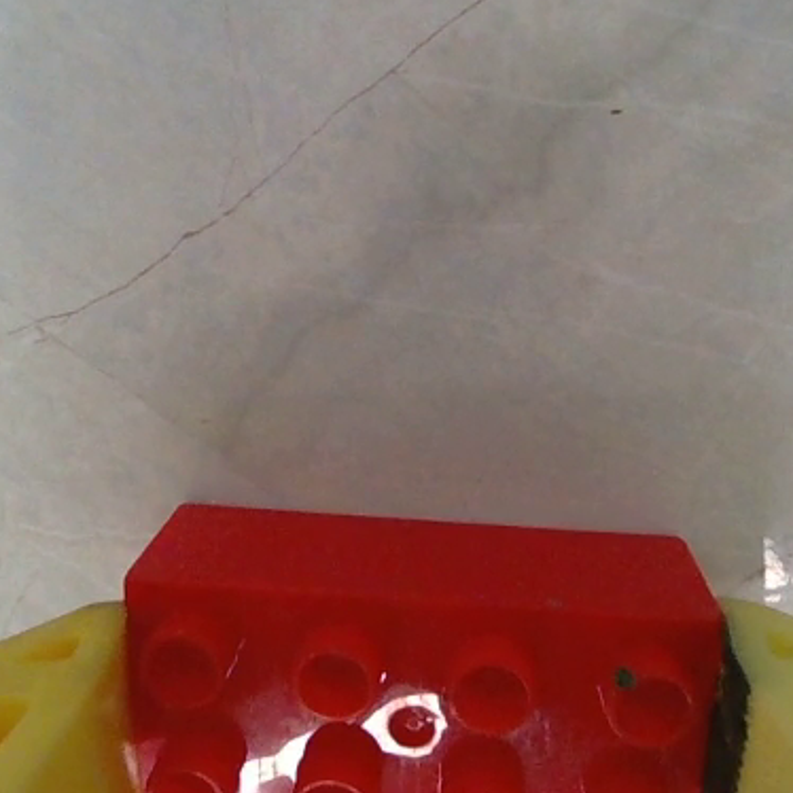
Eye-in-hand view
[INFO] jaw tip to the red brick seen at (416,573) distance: 0.4 inches.
